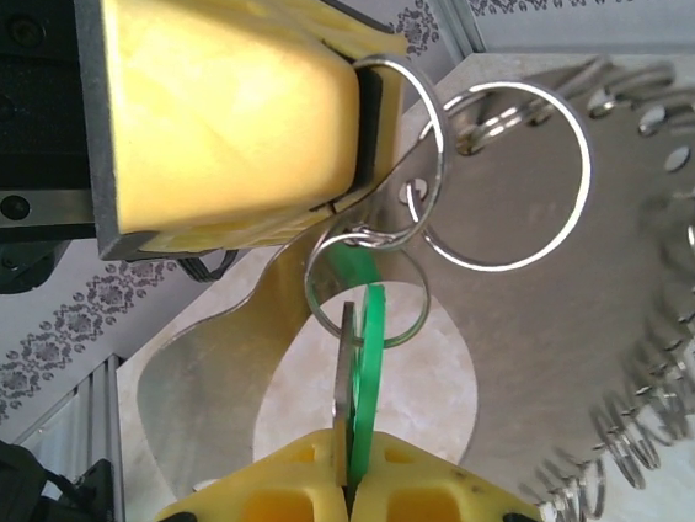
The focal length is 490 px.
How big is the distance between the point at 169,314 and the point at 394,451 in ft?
2.33

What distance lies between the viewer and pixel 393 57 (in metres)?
0.06

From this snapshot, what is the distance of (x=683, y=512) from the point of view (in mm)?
234

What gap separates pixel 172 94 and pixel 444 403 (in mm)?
328

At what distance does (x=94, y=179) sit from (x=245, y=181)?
0.04 meters

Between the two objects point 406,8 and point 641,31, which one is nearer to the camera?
point 641,31

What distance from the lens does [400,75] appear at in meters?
0.06

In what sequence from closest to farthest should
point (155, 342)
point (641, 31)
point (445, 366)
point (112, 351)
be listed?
1. point (445, 366)
2. point (641, 31)
3. point (155, 342)
4. point (112, 351)

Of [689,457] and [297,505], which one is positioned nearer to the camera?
[297,505]

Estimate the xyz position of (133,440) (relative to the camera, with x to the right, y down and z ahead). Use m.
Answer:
(-0.242, 0.202, 0.538)

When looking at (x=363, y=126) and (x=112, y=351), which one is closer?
(x=363, y=126)

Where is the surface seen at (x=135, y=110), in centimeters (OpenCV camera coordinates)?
(-2.8, -2.0, 6.5)

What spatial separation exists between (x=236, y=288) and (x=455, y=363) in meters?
0.36

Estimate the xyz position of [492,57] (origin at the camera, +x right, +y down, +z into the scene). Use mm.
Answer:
(207, -290, 695)

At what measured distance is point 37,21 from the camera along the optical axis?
0.331 feet

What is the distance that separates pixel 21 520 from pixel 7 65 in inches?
16.74

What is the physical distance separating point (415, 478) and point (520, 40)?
0.74 metres

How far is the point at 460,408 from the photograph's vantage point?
340 mm

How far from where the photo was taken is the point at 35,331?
659 mm

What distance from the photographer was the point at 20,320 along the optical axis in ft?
2.12

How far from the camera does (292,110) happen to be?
6.0 centimetres

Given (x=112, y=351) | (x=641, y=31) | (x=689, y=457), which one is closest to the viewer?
(x=689, y=457)

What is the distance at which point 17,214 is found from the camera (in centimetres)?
11.6
